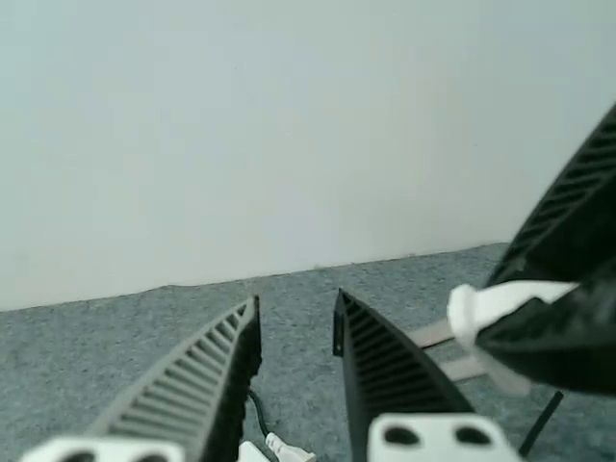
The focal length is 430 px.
I'd like the distance from the camera to the spot at (482, 428). Tell me briefly.
Somewhere near 3.0 inches.

Let me know the depth of the pale wall located at (290, 126). Tell me briefly.
18.3 inches or so.

From the camera, how far is the spot at (80, 445)? Tell me briefly.
Approximately 2.8 inches.

the depth at the spot at (102, 252)? Tell me briefly.
19.3 inches or so.

Need to know if the spot at (81, 33) is further from the camera than the spot at (149, 263).
No.

Tell me the distance from the camera to the spot at (356, 243). Answer in a sentence.
I'd estimate 21.6 inches.

Checking: how far is the pale wall located at (290, 126) from the spot at (81, 33)? Tell me briefly.
8.2 inches or so.

